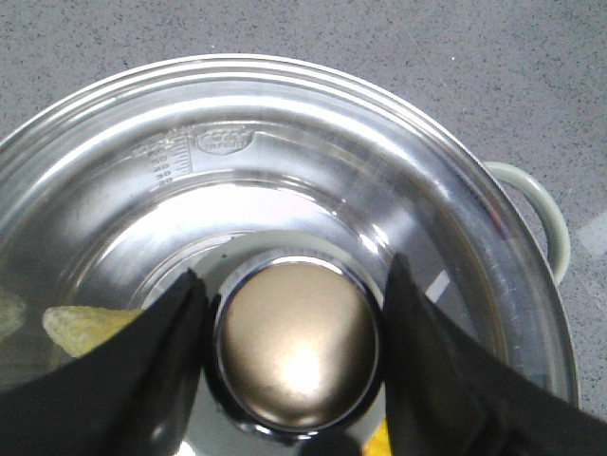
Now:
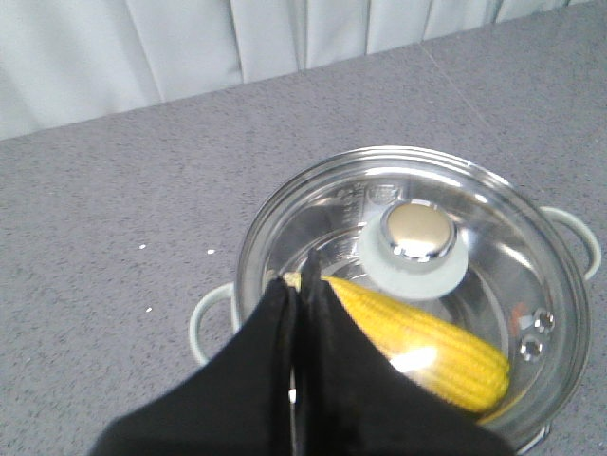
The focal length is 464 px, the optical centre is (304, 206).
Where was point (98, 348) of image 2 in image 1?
out of view
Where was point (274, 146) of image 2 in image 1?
[43, 16]
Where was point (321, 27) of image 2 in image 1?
out of view
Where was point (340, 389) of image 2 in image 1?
on the gripper
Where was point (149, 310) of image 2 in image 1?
out of view
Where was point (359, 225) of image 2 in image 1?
[195, 186]
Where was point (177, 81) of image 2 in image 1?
out of view
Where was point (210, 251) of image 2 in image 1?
out of view
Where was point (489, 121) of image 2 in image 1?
out of view
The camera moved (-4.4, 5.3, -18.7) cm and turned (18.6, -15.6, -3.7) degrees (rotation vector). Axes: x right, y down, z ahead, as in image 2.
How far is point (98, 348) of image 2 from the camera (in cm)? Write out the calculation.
Same point in image 1: out of view, so can't triangulate
Depth ~ 44.4 cm
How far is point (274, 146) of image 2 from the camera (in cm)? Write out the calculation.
Same point in image 1: (43, 16)
Lens distortion: small
Corrected for the turn = (43, 16) rotated by (-18.6, 15.6, 3.7) degrees = (209, 177)
Disparity in x = 209 - 274 = -65 px
Pixels from centre = 209 - 304 = -95 px
Depth = (focal length * move right - pixels from centre * move ahead) / disparity = (464 * (-4.4) - (-95) * (-18.7)) / (-65) = (-2041.6 - 1776.5) / (-65) = -3818.1 / (-65) = 58.7 cm
